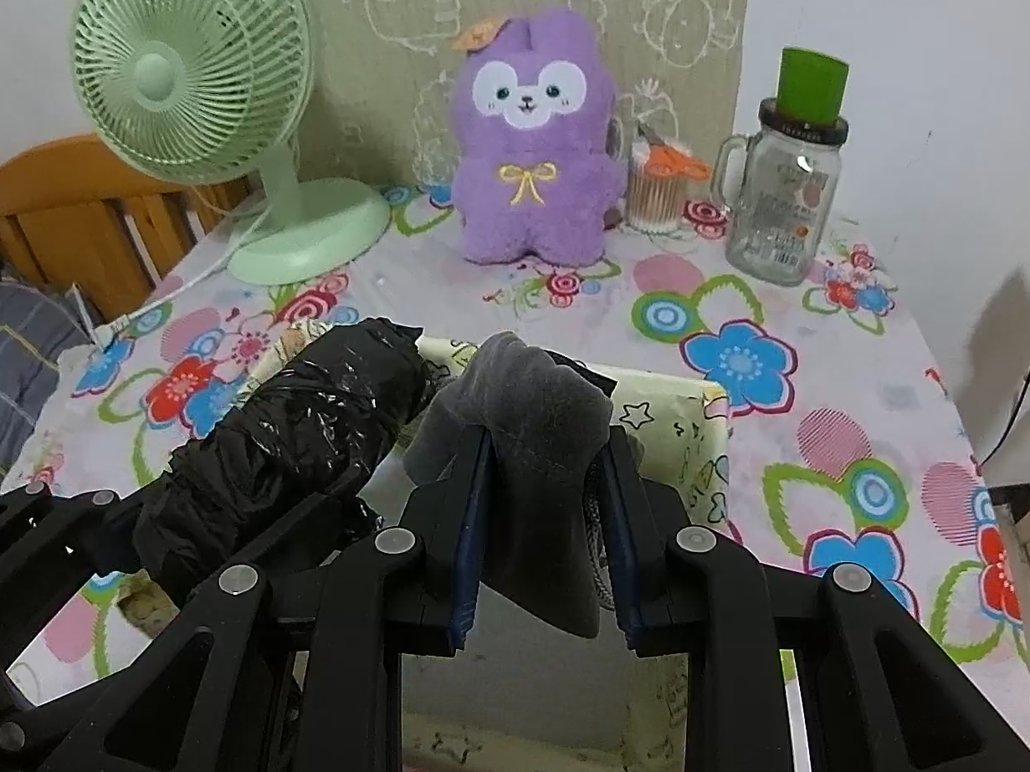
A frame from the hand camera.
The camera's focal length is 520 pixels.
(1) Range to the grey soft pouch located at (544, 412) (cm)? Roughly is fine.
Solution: 11
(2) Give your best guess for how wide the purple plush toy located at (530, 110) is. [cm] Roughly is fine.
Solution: 12
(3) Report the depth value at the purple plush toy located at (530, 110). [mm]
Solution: 375
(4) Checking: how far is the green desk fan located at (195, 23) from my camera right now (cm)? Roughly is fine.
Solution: 23
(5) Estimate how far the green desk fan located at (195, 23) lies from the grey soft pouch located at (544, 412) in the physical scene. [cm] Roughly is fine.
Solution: 32
